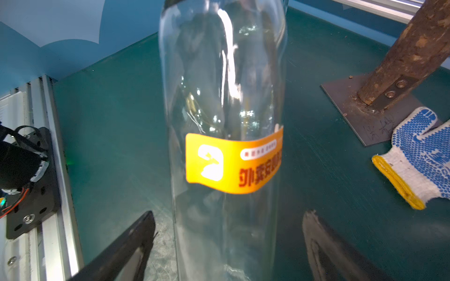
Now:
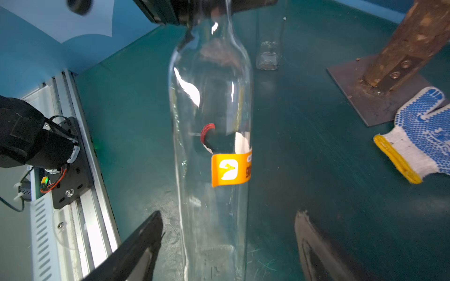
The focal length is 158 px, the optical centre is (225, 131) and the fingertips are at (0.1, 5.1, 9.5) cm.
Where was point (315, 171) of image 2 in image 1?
[313, 193]
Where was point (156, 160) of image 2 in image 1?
[137, 179]
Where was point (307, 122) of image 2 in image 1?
[303, 140]
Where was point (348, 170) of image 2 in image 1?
[348, 193]
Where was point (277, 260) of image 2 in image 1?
out of view
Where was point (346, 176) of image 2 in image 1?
[346, 200]
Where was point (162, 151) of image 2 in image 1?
[144, 169]
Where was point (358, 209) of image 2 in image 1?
[360, 237]
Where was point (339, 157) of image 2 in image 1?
[338, 178]
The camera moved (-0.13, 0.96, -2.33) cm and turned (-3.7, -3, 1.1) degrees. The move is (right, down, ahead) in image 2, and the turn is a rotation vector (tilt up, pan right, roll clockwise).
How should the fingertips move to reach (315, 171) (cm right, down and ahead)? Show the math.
Same point in image 1: (313, 193)
Lens distortion: small
Without the rotation = (313, 193) rotated by (3.7, 3, -1.1) degrees = (323, 181)
Parallax in y = 181 − 171 = 10 px
Pixels from centre = 181 − 131 = 50 px
Depth = (focal length × move down − pixels from centre × move ahead) / parallax = (158 × 0.96 − 50 × (-2.33)) / 10 = (151.68 − (-116.5)) / 10 = 268.18 / 10 = 26.8 cm
Right of the camera ≈ 15.3 cm
Down from the camera ≈ 6.4 cm
Offset = (right, down, depth) − fingertips = (15.3, 6.4, 26.8) − (0.1, 5.1, 9.5) = (15.2, 1.3, 17.3) cm
Between the fingers? no
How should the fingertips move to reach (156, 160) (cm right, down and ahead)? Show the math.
Same point in image 1: (137, 179)
Lens distortion: small
Without the rotation = (137, 179) rotated by (3.7, 3, -1.1) degrees = (150, 168)
Parallax in y = 168 − 160 = 8 px, too small to triangulate
Depth ≈ 31.5 cm
Right of the camera ≈ -13.7 cm
Down from the camera ≈ 5.4 cm
Offset = (right, down, depth) − fingertips = (-13.7, 5.4, 31.5) − (0.1, 5.1, 9.5) = (-13.8, 0.3, 22.0) cm
Between the fingers? no
